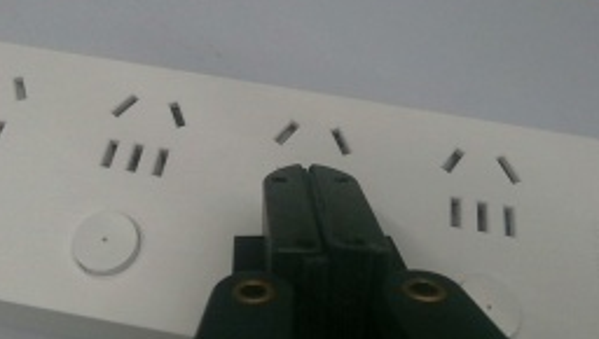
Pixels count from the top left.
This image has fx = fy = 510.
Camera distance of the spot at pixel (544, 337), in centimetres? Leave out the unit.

11.1

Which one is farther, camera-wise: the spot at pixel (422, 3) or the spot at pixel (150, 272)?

spot at pixel (422, 3)

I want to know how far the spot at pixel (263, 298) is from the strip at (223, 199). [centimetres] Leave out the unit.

5.0

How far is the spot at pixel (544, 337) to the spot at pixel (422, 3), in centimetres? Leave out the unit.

13.4

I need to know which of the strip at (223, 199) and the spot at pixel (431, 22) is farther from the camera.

spot at pixel (431, 22)

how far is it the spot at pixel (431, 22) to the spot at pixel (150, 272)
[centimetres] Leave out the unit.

14.4

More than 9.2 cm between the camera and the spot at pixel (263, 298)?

no

